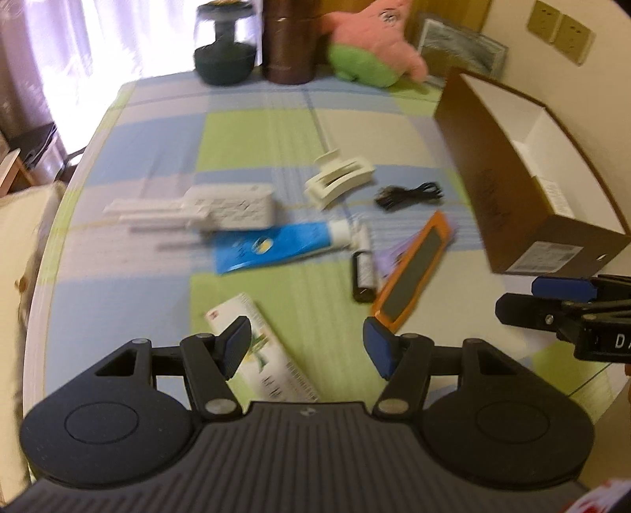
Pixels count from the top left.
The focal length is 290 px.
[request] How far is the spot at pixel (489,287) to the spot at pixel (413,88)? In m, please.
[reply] 0.468 metres
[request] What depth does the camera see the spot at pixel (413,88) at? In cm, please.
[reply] 54.2 centimetres
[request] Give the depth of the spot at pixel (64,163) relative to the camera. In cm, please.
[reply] 131.3 centimetres
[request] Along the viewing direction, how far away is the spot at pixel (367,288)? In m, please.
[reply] 0.265 metres
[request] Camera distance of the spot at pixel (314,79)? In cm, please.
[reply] 52.0 centimetres
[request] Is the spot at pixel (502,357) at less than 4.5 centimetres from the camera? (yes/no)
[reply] no
